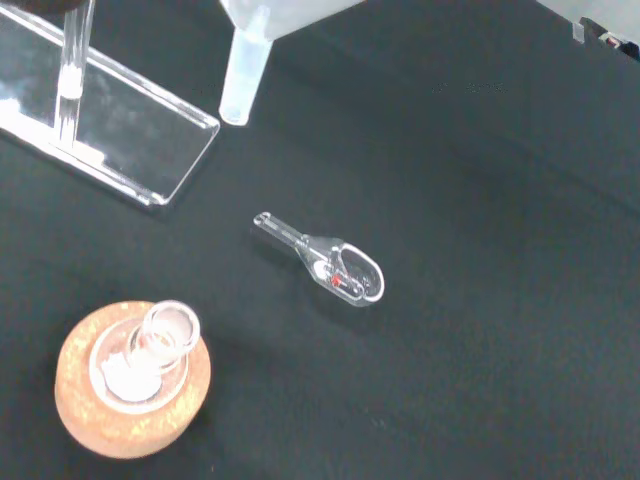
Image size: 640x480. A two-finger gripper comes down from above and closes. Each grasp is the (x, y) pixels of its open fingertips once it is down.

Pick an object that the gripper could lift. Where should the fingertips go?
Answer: [[89, 310], [225, 385]]

